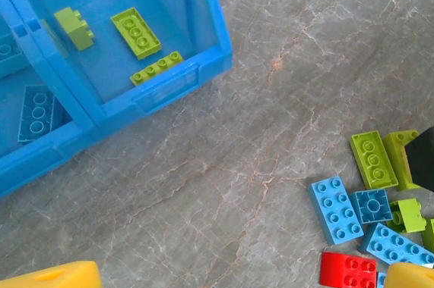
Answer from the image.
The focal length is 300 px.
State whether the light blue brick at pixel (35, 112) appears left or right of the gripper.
With the gripper as reference, the light blue brick at pixel (35, 112) sits to the left.
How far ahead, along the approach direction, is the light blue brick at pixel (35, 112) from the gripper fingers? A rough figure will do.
The remaining forward travel before the fingers are even with the light blue brick at pixel (35, 112) is 9 inches.
